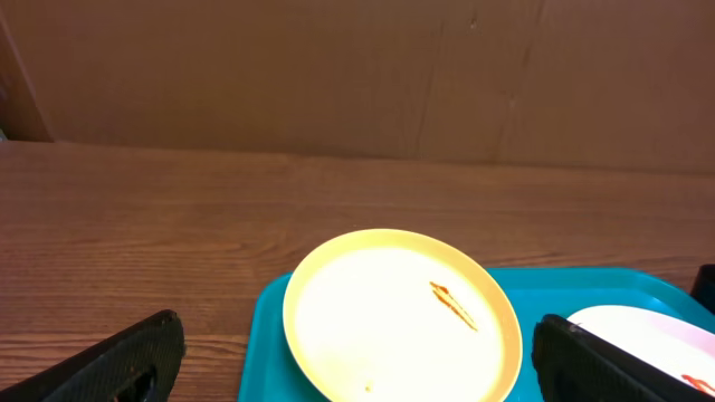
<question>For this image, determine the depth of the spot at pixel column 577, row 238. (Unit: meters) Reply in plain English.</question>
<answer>The camera sees the spot at pixel column 577, row 238 at a depth of 0.458 m.</answer>
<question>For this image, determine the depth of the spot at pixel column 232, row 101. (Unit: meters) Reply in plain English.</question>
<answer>The camera sees the spot at pixel column 232, row 101 at a depth of 0.561 m.</answer>
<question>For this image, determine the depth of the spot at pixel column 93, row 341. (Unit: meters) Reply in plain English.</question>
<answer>The camera sees the spot at pixel column 93, row 341 at a depth of 0.279 m.</answer>
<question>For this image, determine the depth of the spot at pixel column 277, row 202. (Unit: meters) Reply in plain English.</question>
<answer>The camera sees the spot at pixel column 277, row 202 at a depth of 0.473 m.</answer>
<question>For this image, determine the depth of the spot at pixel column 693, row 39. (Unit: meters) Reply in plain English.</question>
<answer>The camera sees the spot at pixel column 693, row 39 at a depth of 0.553 m.</answer>
